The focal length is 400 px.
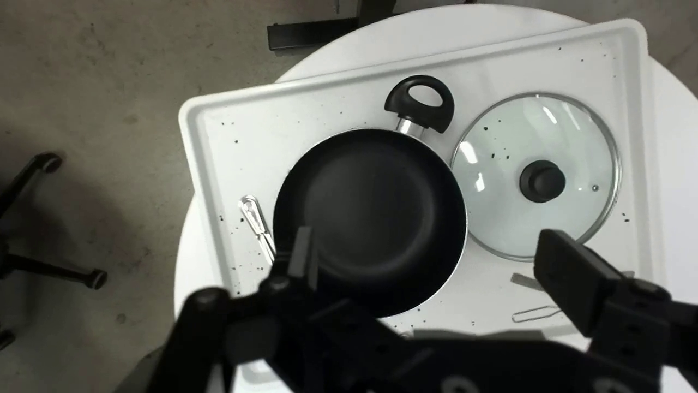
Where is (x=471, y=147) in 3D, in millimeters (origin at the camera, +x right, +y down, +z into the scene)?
(181, -75, 591)

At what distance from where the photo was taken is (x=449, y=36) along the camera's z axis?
1.881 ft

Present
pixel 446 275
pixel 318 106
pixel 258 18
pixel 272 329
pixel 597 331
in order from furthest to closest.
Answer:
pixel 258 18 → pixel 318 106 → pixel 446 275 → pixel 272 329 → pixel 597 331

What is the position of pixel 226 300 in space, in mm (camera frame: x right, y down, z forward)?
(-33, 27, 106)

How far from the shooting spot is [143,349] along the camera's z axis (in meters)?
1.471

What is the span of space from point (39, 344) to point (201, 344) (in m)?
1.851

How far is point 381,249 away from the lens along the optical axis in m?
0.616

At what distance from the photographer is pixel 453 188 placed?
524mm

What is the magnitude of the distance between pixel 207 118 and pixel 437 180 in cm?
34.9

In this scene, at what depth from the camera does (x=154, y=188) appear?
139.1 centimetres

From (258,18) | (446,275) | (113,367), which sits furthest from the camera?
(113,367)

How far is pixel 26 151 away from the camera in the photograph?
1.371 meters

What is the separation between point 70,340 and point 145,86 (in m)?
0.972

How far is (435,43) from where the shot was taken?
22.65 inches

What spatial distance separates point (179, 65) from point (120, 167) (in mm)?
406

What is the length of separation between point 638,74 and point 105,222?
154.6cm

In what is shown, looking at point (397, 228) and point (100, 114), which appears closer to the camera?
point (397, 228)

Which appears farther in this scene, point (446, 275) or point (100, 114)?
point (100, 114)

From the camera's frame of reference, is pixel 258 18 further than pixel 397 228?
Yes

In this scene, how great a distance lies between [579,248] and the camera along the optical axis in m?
0.140

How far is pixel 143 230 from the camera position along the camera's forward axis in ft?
4.642

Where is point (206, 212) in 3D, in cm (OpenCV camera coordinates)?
(-21.2, 2.0, 59.5)

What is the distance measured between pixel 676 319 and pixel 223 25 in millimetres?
1424
